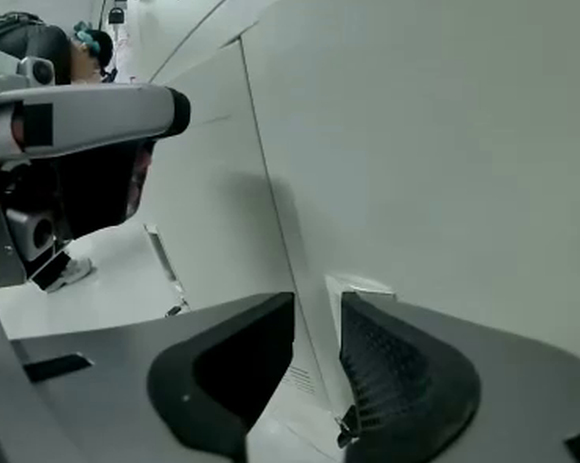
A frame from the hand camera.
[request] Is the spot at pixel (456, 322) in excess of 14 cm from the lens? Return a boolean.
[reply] False
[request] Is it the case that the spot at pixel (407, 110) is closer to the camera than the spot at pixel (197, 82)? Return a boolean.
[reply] True
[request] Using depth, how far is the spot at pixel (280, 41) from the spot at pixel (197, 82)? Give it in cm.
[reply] 9.7
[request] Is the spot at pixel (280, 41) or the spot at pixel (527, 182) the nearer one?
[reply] spot at pixel (527, 182)
